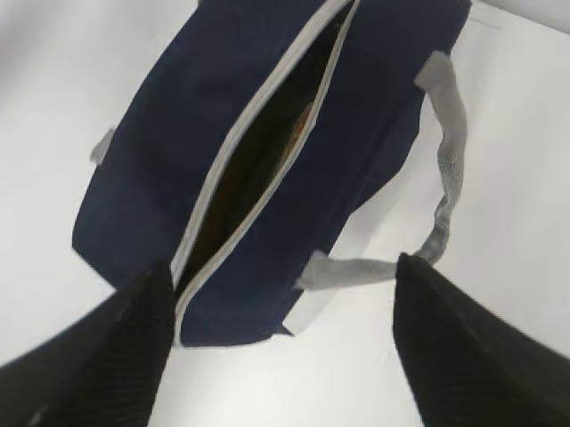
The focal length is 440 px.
Can you tell how much farther the camera is from the surface at (153, 28) than from the surface at (538, 164), in metres? Reply in plain English.

Just about 0.077 metres.

In three-dimensional space, how far apart are the surface at (452, 378) and the surface at (142, 385), in metres? Reply in plain English.

Roughly 0.065 metres.

Length of the straight line joining the surface at (466, 221) and the surface at (544, 209), in metres? Reply in plain English.

About 0.065 metres, straight-line.

How far back from the lens is the surface at (544, 209), in metres? Reply in plain English.

Its depth is about 0.379 metres.

What's nearer the camera in this picture, the surface at (466, 221) or the surface at (142, 385)? Reply in plain English.

The nearer one is the surface at (142, 385).

